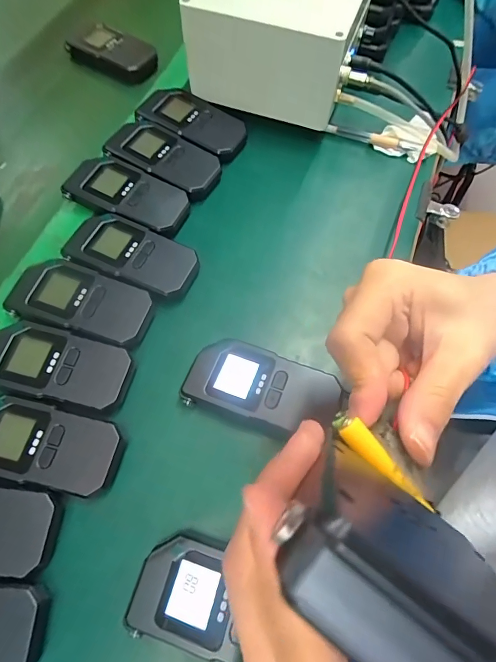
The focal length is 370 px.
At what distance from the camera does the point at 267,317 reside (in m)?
0.339

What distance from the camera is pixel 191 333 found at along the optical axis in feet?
1.068

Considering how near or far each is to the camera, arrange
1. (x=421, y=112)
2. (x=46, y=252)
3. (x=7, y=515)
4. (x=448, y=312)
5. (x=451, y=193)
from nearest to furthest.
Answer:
1. (x=448, y=312)
2. (x=7, y=515)
3. (x=46, y=252)
4. (x=421, y=112)
5. (x=451, y=193)

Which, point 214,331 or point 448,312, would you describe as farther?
point 214,331

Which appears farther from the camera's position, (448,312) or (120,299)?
(120,299)

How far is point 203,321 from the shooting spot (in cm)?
32.9

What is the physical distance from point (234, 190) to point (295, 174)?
0.069 metres

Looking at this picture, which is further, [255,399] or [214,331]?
[214,331]

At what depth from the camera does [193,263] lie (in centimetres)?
34.0

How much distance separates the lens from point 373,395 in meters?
0.151

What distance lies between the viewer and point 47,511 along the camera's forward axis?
25.9 cm

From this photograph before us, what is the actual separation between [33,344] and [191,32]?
0.331 m

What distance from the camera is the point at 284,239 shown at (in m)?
0.383

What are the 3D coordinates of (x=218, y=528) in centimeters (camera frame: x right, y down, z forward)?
(-2.2, 14.8, 28.1)

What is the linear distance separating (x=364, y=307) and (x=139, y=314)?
212 millimetres

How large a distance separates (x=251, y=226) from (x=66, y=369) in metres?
0.221

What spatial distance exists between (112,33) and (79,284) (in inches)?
14.42

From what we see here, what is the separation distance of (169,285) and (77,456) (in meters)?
0.154

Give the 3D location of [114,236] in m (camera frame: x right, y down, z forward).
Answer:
(-0.124, -0.088, 0.347)

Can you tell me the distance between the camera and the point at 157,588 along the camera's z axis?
0.785ft

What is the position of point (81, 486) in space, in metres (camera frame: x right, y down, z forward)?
(-0.118, 0.110, 0.265)

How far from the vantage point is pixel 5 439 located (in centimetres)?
27.7

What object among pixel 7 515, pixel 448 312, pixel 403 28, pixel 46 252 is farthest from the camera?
pixel 403 28
